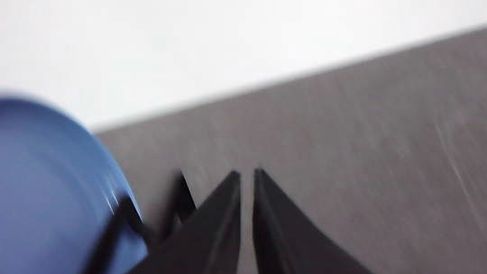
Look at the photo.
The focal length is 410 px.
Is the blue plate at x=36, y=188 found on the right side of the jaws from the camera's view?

nope

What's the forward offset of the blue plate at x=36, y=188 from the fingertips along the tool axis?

approx. 156 millimeters

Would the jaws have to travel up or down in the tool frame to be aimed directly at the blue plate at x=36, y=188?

down

